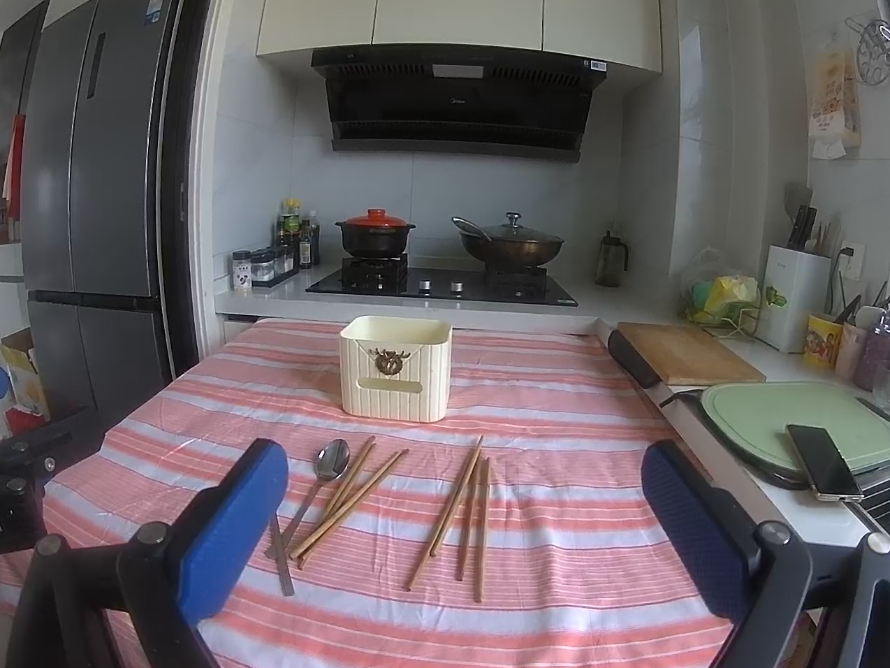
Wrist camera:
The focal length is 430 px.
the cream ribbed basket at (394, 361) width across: 16.2 centimeters
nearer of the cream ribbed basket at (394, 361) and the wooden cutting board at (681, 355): the cream ribbed basket
